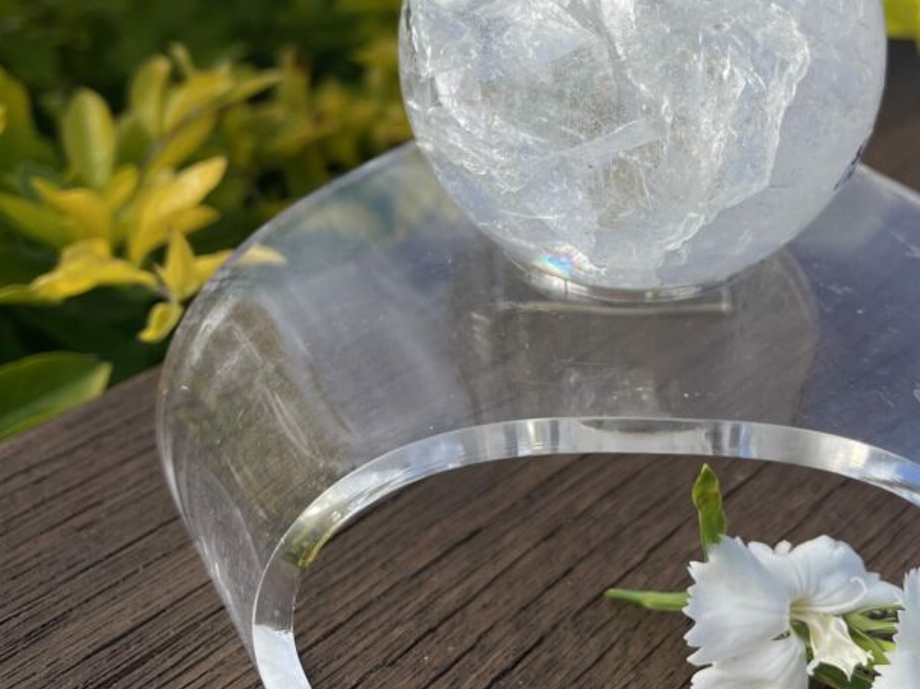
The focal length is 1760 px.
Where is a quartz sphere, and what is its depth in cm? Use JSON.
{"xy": [641, 47], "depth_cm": 23.3}
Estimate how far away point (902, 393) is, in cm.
25.4
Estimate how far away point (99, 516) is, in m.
0.267
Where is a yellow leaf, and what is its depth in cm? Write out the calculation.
Pixel: (87, 272)
Edge pixels: (32, 281), (148, 272)
Size in the image = √((148 − 32)² + (281 − 272)²) = 116 px
Physical size ≈ 1.8 cm
Distance from the camera = focal length × physical size / size in the image = 1760 × 1.8 / 116 = 27.3 cm
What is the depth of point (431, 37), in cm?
24.4
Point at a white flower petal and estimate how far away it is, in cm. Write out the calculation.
Pixel: (829, 578)
Edge pixels: (759, 551), (899, 600)
Size in the image = √((899 − 759)² + (600 − 551)²) = 148 px
Physical size ≈ 2.0 cm
Distance from the camera = focal length × physical size / size in the image = 1760 × 2.0 / 148 = 23.8 cm
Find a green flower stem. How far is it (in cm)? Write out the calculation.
Pixel: (649, 598)
Edge pixels: (604, 594), (685, 604)
Size in the image = √((685 − 604)² + (604 − 594)²) = 82 px
Physical size ≈ 1.2 cm
Distance from the camera = focal length × physical size / size in the image = 1760 × 1.2 / 82 = 25.8 cm
